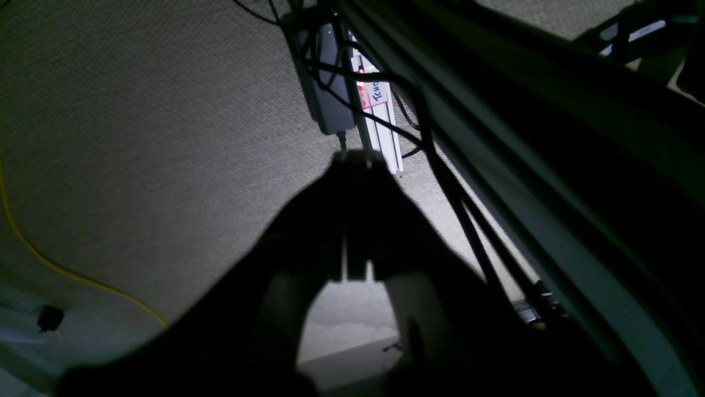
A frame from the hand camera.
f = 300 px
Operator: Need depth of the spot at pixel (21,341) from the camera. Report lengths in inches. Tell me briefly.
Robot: The estimated depth of the spot at pixel (21,341) from the camera is 39 in.
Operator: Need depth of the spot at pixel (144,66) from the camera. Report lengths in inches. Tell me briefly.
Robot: The estimated depth of the spot at pixel (144,66) from the camera is 22 in.
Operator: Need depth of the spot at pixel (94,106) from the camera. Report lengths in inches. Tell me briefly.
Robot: The estimated depth of the spot at pixel (94,106) from the camera is 23 in.
